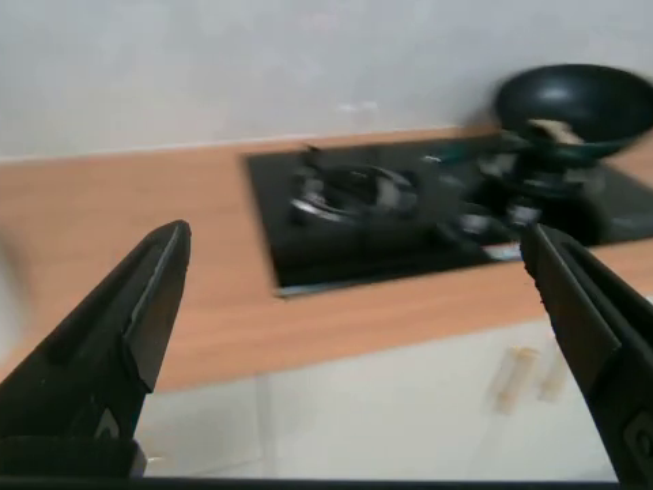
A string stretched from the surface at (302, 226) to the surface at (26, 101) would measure 574 mm.
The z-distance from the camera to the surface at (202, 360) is 497 mm.
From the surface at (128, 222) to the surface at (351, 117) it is 550 mm.
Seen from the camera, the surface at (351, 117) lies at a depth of 1016 mm.
